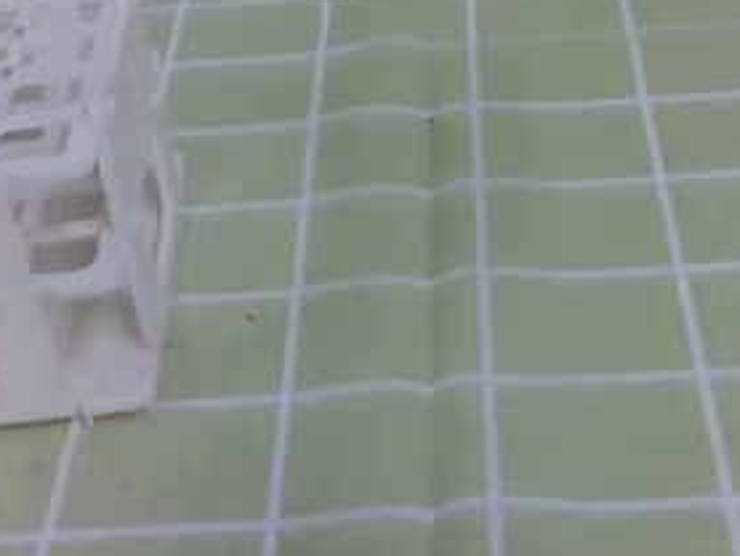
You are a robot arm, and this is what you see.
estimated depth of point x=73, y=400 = 0.361 m.
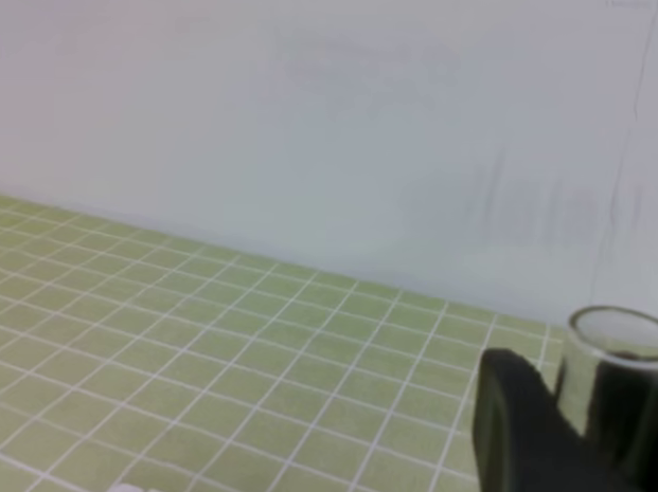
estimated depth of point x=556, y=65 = 0.530 m.
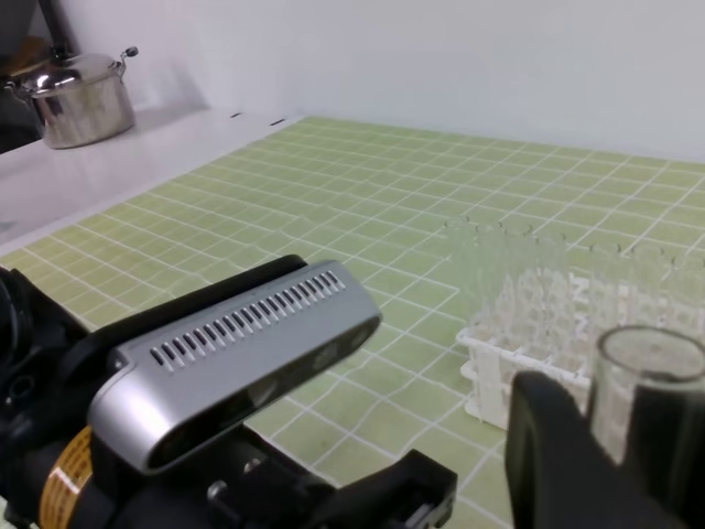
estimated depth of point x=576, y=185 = 0.762 m.
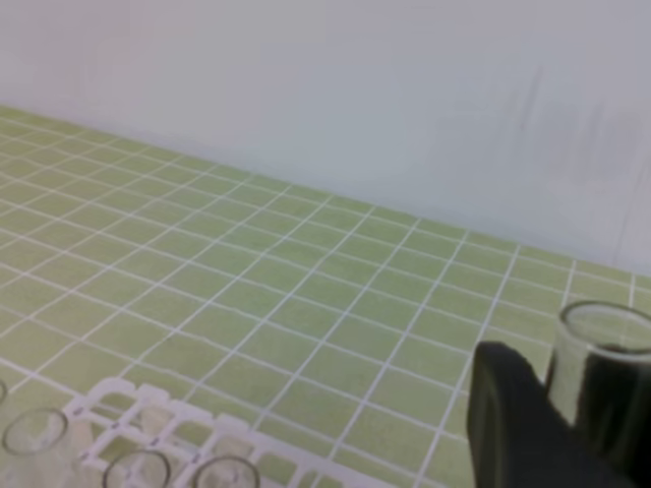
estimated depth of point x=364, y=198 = 0.630 m.
